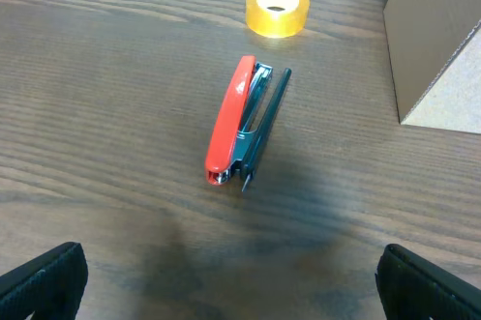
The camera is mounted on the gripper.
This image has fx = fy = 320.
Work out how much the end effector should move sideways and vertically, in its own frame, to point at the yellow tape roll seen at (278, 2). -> right 4.4 centimeters, up 6.7 centimeters
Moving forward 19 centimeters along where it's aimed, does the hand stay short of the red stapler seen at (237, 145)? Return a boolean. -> false
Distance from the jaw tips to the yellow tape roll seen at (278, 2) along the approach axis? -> 24.3 centimeters
